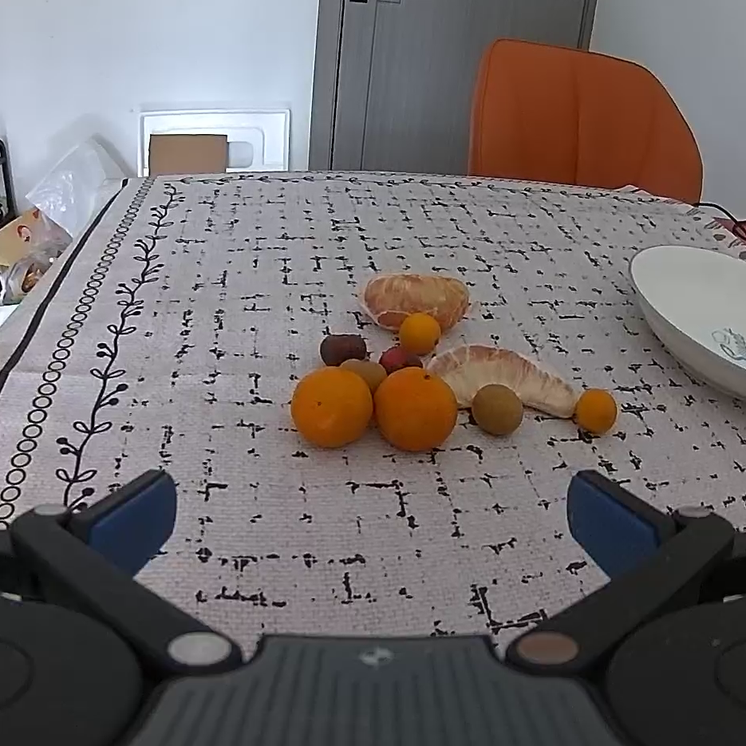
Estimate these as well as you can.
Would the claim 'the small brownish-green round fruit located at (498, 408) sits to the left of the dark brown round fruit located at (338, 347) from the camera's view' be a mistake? yes
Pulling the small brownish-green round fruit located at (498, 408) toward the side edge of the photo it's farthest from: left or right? left
